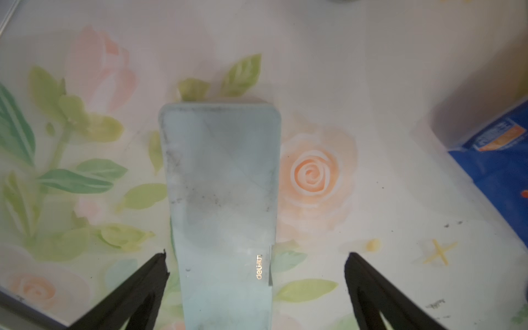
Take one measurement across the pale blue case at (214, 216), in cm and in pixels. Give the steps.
Actual span ≈ 6.2 cm
Edges: (171, 216), (276, 216)
Span in the image = 276 - 171 = 105 px
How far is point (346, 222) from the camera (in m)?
0.14
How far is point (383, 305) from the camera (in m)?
0.07
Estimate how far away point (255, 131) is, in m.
0.10
